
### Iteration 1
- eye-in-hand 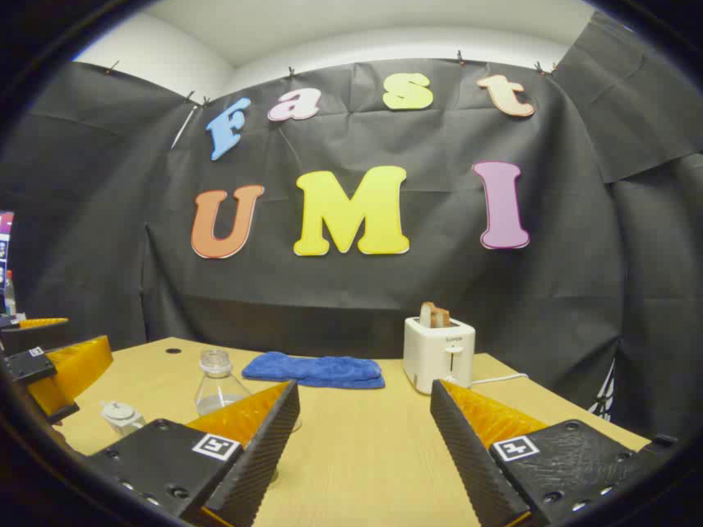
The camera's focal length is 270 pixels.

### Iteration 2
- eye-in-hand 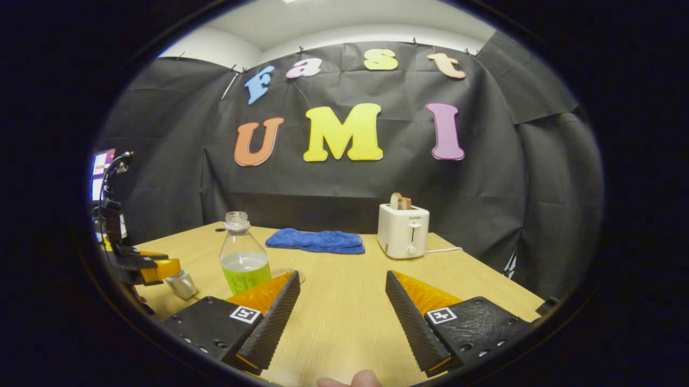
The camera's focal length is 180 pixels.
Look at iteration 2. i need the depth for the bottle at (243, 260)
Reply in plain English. The picture puts the bottle at (243, 260) at a depth of 15.2 centimeters.

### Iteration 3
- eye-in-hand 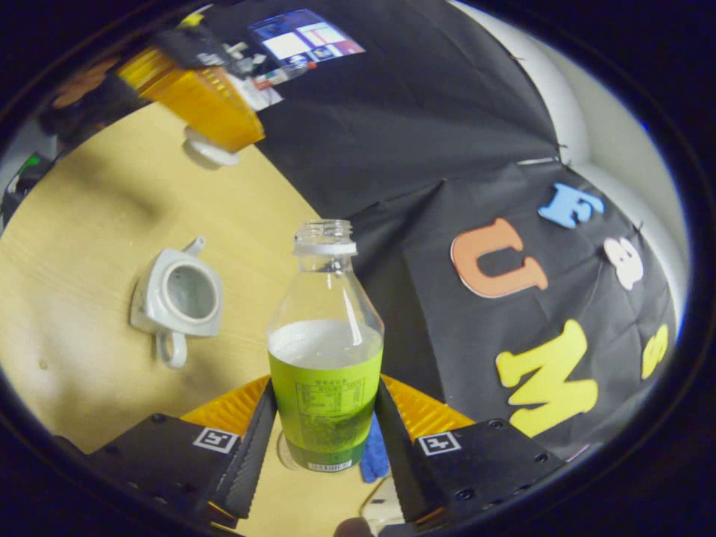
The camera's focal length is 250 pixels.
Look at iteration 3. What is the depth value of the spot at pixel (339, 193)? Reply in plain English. From the look of it, the spot at pixel (339, 193) is 103.0 centimeters from the camera.

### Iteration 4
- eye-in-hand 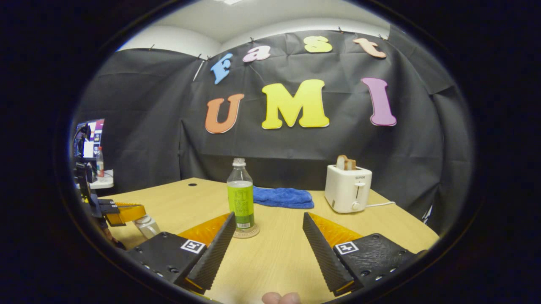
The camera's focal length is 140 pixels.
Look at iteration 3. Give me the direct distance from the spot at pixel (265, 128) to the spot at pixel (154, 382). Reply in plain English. Straight-line distance, the spot at pixel (265, 128) to the spot at pixel (154, 382): 113.3 centimeters.
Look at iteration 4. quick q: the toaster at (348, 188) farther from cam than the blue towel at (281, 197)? No.
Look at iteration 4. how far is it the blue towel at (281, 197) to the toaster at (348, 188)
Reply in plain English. A straight line from the blue towel at (281, 197) to the toaster at (348, 188) would be 27.3 centimeters long.
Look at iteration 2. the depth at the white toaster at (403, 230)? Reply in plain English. From where the picture was taken, the white toaster at (403, 230) is about 44.4 centimeters away.
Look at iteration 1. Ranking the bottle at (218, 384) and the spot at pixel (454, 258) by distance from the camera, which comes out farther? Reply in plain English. Comparing how far the bottle at (218, 384) and the spot at pixel (454, 258) are from the camera, the farther is the spot at pixel (454, 258).
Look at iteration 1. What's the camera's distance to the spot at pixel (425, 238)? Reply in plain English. The spot at pixel (425, 238) appears at a camera distance of 71.5 centimeters.
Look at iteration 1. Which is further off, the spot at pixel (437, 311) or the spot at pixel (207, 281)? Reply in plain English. Comparing the spot at pixel (437, 311) with the spot at pixel (207, 281), the object at greater depth is the spot at pixel (207, 281).
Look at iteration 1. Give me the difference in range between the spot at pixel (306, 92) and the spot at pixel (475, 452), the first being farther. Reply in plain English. Along the optical axis, the spot at pixel (306, 92) is offset behind the spot at pixel (475, 452) by 97.8 centimeters.
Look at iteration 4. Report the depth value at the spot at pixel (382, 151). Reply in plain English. The spot at pixel (382, 151) has a depth from the camera of 46.1 centimeters.
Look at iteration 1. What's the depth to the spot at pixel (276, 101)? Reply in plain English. The distance between the lens and the spot at pixel (276, 101) is 106.6 centimeters.
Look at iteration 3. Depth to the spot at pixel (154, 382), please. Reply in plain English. The spot at pixel (154, 382) is at a depth of 11.7 centimeters.
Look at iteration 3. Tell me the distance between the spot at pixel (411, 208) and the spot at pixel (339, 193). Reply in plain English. As the crow flies, the spot at pixel (411, 208) to the spot at pixel (339, 193) is 33.2 centimeters.
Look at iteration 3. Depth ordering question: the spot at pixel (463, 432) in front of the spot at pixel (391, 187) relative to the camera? Yes.
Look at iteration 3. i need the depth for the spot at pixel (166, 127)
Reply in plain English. The scene depth at the spot at pixel (166, 127) is 24.6 centimeters.
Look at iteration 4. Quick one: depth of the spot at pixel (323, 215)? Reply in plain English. Along the camera's viewing axis, the spot at pixel (323, 215) is 38.2 centimeters out.
